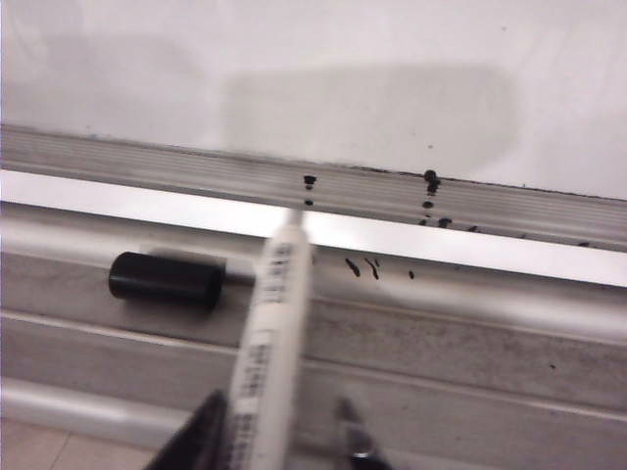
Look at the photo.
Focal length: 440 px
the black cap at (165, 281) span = 4 cm
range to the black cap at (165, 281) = 15 cm
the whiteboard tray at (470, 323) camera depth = 14 cm
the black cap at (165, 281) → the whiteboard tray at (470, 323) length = 10 cm
